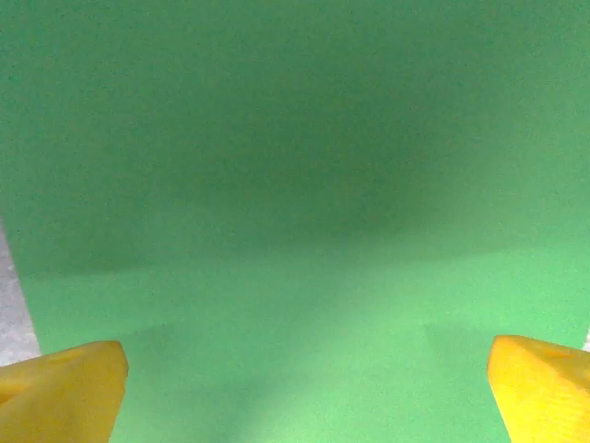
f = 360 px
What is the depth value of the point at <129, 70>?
97 millimetres
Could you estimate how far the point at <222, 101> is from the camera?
100 millimetres
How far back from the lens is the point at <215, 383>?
135 millimetres
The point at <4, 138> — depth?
103 millimetres
